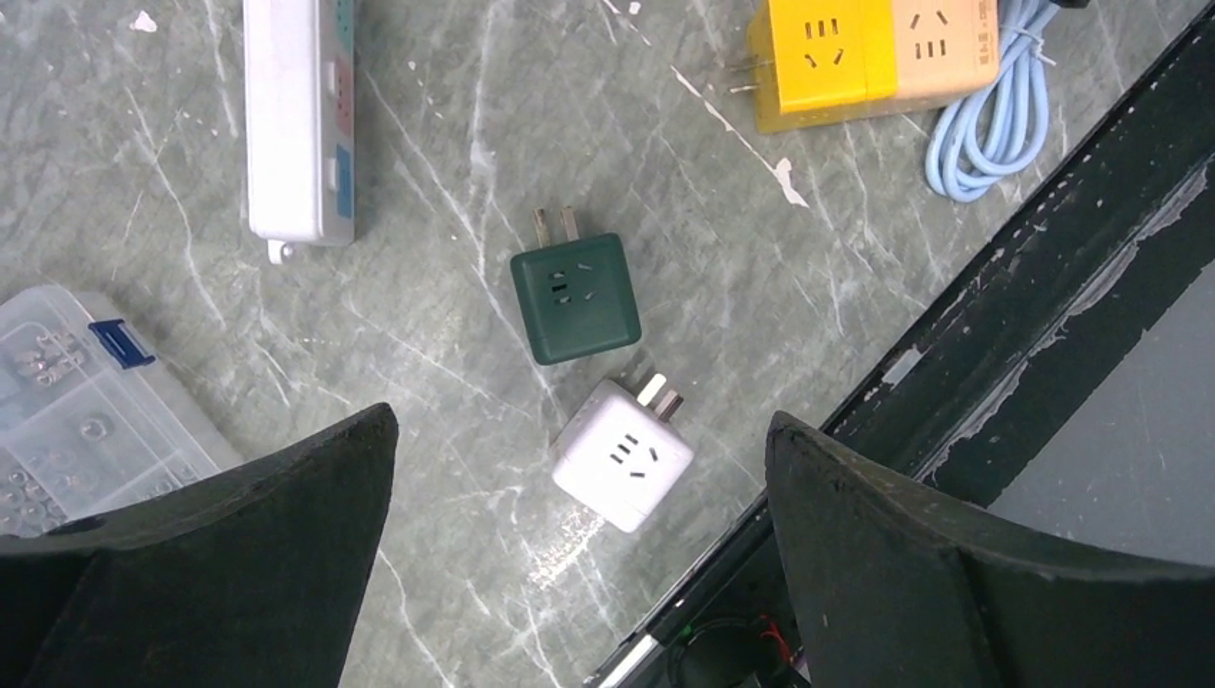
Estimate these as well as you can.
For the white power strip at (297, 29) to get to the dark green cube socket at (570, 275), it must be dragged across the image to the right.
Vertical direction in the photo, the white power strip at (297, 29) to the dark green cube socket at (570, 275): down.
